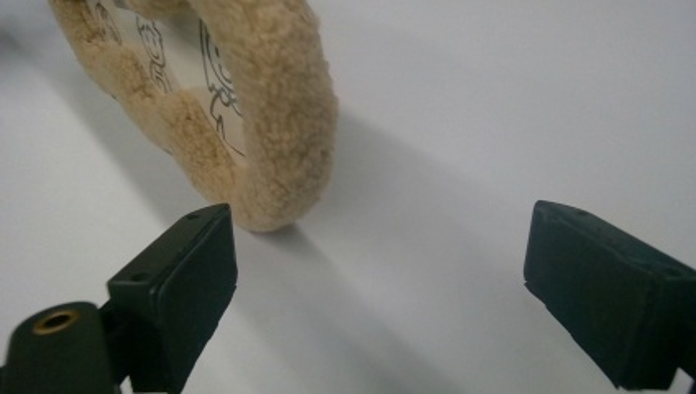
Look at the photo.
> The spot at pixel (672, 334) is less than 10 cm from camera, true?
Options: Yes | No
Yes
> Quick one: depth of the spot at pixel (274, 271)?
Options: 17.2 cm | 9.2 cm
17.2 cm
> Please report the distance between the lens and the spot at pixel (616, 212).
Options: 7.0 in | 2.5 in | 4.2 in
7.0 in
